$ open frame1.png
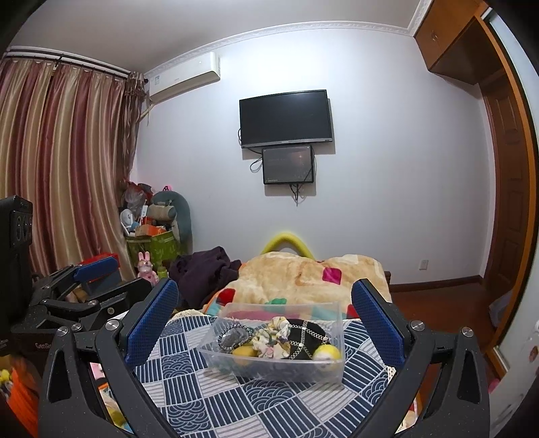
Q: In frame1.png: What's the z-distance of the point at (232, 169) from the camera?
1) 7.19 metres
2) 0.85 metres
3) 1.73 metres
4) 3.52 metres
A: 3
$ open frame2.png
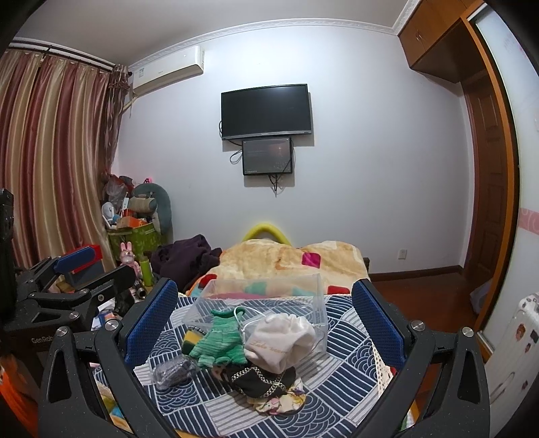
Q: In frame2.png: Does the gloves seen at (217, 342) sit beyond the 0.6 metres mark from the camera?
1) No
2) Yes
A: 1
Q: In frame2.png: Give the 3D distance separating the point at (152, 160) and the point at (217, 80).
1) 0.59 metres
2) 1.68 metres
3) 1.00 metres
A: 3
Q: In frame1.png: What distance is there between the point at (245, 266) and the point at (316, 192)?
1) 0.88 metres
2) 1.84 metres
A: 1
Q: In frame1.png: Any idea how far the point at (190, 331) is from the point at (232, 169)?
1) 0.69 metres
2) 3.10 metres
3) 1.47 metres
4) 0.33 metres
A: 3
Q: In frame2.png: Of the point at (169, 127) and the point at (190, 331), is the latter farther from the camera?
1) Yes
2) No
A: 2
